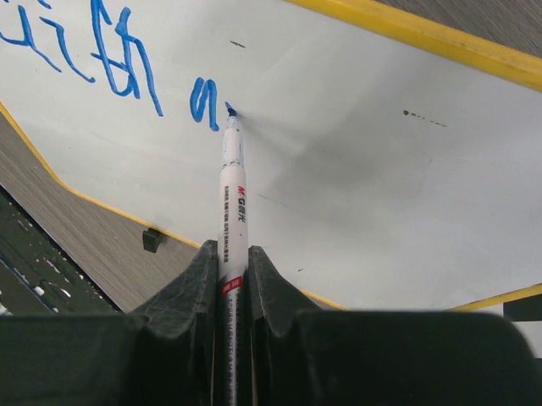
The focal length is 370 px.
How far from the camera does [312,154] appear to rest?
0.560 ft

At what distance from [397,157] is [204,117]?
0.293 feet

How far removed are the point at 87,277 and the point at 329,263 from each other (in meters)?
0.28

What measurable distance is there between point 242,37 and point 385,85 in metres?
0.05

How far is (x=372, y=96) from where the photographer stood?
13.2 centimetres

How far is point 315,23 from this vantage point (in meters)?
0.12

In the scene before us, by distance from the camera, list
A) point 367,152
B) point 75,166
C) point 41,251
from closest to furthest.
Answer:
1. point 367,152
2. point 75,166
3. point 41,251

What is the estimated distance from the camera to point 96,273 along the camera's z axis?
0.39m

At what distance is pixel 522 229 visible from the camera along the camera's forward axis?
16.5cm

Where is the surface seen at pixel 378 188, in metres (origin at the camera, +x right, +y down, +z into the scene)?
(0.049, -0.007, 0.175)

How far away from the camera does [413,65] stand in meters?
0.12

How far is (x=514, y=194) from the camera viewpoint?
0.15 meters

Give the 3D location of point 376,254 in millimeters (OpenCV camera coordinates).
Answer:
(65, 32, 232)

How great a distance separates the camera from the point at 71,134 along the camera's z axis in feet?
0.79

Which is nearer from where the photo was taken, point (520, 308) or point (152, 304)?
point (152, 304)

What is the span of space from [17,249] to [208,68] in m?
0.38

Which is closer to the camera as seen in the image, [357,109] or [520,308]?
[357,109]

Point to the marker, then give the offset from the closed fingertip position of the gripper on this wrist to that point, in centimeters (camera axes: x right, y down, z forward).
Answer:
[233,169], offset (0.1, -3.2, -1.2)
